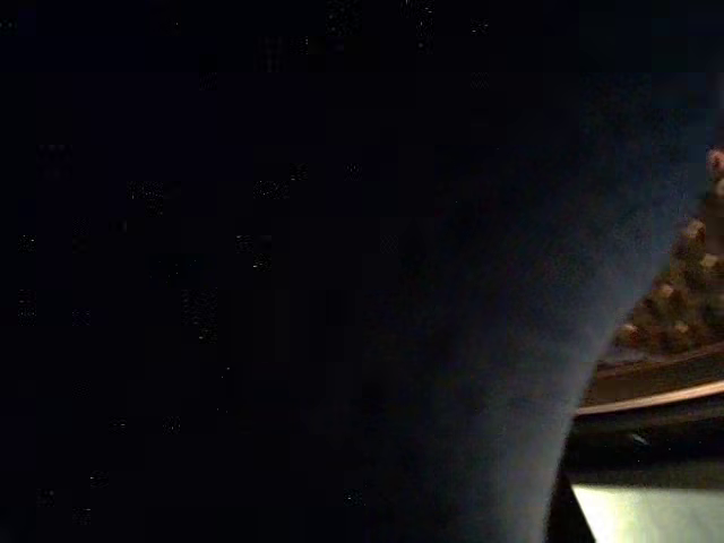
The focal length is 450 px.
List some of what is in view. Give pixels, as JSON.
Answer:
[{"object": "dark navy mass", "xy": [284, 273]}]

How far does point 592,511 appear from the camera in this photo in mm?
241

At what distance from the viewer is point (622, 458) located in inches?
9.80

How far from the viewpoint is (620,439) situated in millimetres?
252

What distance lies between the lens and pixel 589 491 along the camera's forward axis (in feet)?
0.808
